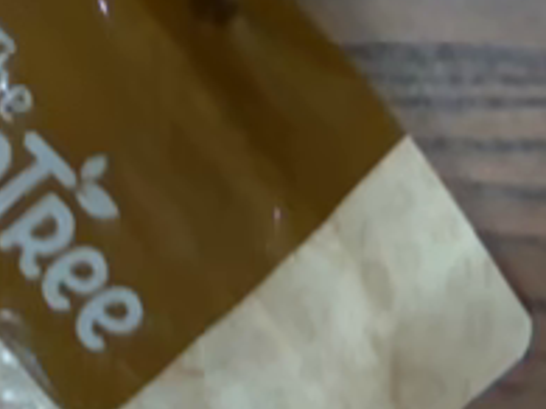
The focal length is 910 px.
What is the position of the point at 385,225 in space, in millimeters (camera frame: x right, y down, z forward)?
(17, 3, 153)

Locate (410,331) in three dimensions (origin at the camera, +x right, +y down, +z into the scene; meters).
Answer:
(0.022, 0.022, 0.160)

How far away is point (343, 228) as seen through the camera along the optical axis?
14.8cm

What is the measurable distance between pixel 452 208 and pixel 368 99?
0.075ft

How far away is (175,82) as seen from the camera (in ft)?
0.430

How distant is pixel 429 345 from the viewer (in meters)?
0.163

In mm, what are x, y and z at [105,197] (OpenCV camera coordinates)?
(-24, -1, 128)

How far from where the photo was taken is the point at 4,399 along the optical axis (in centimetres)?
13.0

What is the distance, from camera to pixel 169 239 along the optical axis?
5.20 inches

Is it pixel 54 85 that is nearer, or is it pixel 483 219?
pixel 54 85

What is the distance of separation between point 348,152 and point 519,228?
3.2 centimetres

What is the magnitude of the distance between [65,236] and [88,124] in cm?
1.6

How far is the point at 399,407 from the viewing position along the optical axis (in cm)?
16.3

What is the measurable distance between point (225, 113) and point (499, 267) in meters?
0.056

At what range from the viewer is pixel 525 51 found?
15.2 cm

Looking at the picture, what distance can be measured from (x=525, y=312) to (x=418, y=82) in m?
0.043

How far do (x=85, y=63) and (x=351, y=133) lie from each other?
4.6 centimetres

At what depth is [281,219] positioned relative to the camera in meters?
0.140

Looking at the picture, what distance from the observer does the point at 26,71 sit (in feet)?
0.399
